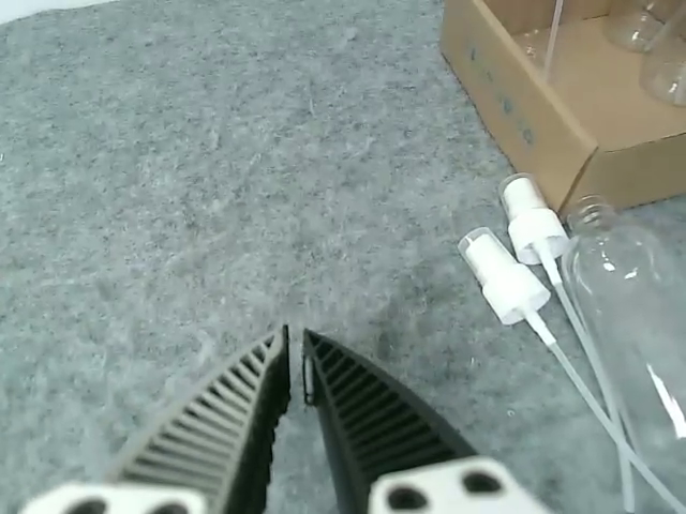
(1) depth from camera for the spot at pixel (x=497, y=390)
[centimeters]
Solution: Close to 20.1 cm.
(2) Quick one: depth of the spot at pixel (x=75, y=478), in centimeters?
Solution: The depth is 19.1 cm.
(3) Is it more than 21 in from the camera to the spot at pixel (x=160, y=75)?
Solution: no
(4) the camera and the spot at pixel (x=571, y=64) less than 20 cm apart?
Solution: no
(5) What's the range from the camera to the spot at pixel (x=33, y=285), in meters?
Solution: Maybe 0.241 m.
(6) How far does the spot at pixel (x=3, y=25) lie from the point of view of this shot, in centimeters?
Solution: 37.3 cm.
